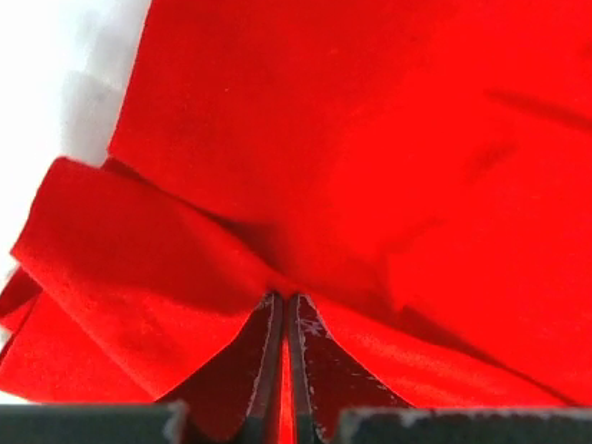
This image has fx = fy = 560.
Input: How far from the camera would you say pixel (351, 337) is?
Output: 18.4 cm.
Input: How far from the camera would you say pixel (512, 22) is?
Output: 13.9 cm.
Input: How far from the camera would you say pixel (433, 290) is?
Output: 17.5 cm.
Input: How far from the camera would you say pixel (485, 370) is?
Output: 19.3 cm.
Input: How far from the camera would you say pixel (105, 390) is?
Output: 18.4 cm.
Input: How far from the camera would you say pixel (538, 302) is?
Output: 17.9 cm.
